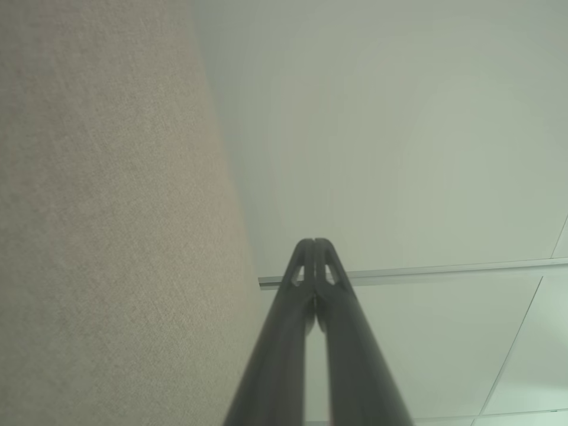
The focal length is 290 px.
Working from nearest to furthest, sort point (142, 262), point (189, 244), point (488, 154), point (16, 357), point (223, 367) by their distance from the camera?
1. point (16, 357)
2. point (142, 262)
3. point (189, 244)
4. point (223, 367)
5. point (488, 154)

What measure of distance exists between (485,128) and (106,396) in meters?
0.675

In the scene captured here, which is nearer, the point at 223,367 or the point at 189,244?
the point at 189,244

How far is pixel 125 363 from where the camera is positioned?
198mm

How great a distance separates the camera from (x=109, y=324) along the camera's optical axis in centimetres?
19.0

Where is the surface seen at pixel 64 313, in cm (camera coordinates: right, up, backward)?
(-11.7, -5.4, -16.2)

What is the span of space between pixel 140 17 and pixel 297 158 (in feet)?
1.380

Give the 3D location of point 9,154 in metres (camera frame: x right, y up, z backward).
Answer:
(-0.125, 0.027, -0.143)

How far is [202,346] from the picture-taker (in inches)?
11.57

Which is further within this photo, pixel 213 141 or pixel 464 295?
pixel 464 295

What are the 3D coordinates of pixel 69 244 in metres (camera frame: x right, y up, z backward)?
(-0.117, -0.017, -0.169)

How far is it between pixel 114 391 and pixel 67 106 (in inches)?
6.84

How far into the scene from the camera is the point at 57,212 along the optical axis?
0.537ft

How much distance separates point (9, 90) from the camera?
144 mm

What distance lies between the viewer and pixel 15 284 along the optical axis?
0.141 m

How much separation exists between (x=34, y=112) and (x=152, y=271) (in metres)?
0.125

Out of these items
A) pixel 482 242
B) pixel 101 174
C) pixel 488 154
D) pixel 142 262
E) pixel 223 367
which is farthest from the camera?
pixel 482 242

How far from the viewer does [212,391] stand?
300 mm

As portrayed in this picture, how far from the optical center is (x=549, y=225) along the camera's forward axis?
0.598 m

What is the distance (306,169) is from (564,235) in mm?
637

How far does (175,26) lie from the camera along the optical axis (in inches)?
12.25

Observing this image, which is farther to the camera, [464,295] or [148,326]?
[464,295]

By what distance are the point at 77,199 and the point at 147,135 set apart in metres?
0.086
